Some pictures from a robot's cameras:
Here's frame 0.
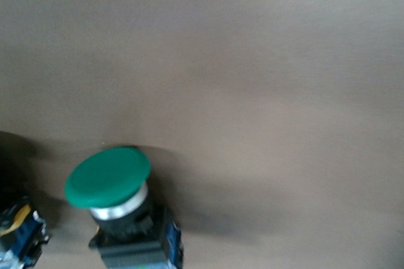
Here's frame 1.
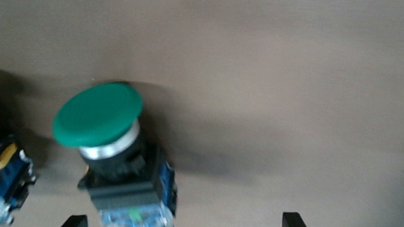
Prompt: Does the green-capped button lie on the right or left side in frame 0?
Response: left

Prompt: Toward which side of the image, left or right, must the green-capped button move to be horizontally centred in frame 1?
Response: right

